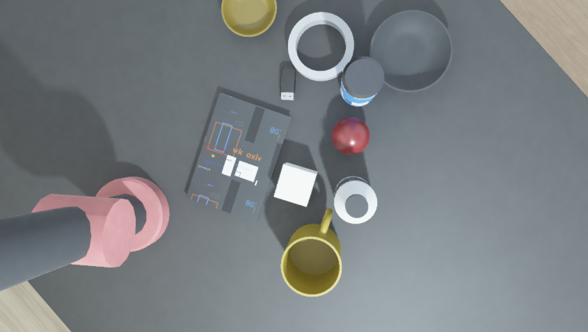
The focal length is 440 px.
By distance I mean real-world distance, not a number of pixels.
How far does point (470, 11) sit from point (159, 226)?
57.7 cm

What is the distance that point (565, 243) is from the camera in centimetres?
66.5

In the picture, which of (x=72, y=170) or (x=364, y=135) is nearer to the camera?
(x=364, y=135)

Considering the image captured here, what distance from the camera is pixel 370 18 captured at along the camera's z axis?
0.673m

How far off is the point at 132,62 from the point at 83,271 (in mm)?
360

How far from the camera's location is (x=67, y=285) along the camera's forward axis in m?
0.746

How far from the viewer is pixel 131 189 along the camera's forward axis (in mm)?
689

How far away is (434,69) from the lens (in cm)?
65.5

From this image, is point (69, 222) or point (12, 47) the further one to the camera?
point (12, 47)

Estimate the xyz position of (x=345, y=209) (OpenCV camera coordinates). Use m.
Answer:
(0.066, 0.056, 0.567)

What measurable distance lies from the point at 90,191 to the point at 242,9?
0.389 metres

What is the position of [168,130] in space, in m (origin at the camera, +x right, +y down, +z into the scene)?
(-0.204, -0.057, 0.713)

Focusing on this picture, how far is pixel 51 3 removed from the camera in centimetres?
72.0

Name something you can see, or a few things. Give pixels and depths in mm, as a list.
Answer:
- can (361, 80): 548 mm
- mug (312, 259): 699 mm
- block (295, 184): 648 mm
- bottle (355, 200): 565 mm

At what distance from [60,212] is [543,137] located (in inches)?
26.29

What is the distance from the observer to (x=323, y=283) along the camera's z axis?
64.7cm

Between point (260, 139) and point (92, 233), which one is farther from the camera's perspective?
point (260, 139)

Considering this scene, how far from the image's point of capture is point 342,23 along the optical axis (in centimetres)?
65.4
